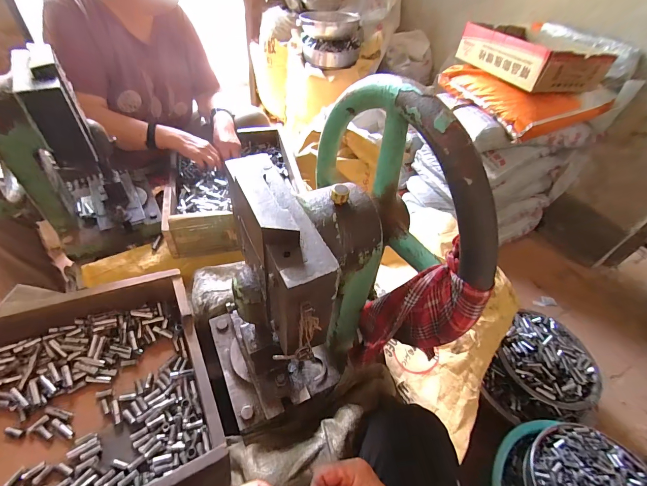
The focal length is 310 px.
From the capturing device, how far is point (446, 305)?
338mm

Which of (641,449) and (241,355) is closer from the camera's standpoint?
(241,355)

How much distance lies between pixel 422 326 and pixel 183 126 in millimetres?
1039

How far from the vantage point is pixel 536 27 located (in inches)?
49.72

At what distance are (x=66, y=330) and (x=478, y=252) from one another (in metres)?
0.674

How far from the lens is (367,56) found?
5.216 feet

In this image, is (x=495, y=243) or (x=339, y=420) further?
(x=339, y=420)

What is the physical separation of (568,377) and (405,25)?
1.854 m

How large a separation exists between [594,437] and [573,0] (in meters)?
1.403

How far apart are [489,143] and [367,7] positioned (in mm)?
1133

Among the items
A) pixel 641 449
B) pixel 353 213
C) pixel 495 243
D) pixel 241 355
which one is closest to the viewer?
pixel 495 243

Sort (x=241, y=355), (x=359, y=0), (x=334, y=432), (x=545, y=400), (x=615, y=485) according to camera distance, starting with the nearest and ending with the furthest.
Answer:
(x=334, y=432)
(x=241, y=355)
(x=615, y=485)
(x=545, y=400)
(x=359, y=0)

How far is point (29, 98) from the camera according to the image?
51.6cm

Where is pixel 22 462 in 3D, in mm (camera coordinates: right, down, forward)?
(-424, 310, 439)

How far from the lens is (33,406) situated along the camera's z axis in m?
0.482

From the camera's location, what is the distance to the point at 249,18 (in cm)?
208.6

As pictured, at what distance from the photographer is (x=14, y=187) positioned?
2.261 feet

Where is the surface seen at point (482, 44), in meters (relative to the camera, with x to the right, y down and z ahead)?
(0.566, -0.704, 1.108)

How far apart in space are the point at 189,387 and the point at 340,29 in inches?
61.46

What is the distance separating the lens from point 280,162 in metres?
1.047

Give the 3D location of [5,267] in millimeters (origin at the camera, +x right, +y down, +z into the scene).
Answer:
(-866, 66, 847)

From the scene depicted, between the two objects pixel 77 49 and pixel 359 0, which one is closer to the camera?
pixel 77 49

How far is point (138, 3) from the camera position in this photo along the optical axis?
5.565 feet
